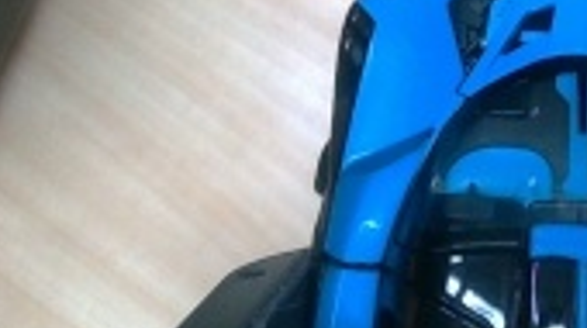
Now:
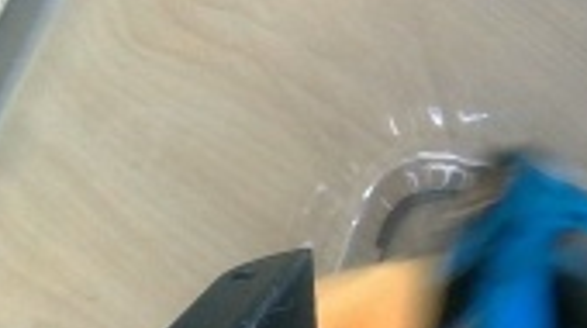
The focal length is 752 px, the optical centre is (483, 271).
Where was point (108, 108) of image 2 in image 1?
out of view
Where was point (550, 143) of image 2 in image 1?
out of view
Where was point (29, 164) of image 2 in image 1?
out of view
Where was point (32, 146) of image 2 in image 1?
out of view
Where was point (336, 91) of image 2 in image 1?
out of view
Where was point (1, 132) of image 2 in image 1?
out of view
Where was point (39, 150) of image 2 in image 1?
out of view
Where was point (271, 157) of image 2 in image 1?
out of view
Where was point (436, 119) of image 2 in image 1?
out of view
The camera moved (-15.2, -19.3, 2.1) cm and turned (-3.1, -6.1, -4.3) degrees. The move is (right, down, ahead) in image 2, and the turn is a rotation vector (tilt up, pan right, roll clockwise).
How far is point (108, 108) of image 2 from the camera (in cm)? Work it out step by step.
Same point in image 1: out of view, so can't triangulate
Estimated depth ≈ 26.1 cm
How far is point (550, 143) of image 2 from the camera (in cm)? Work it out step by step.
Same point in image 1: out of view, so can't triangulate
Estimated depth ≈ 24.3 cm
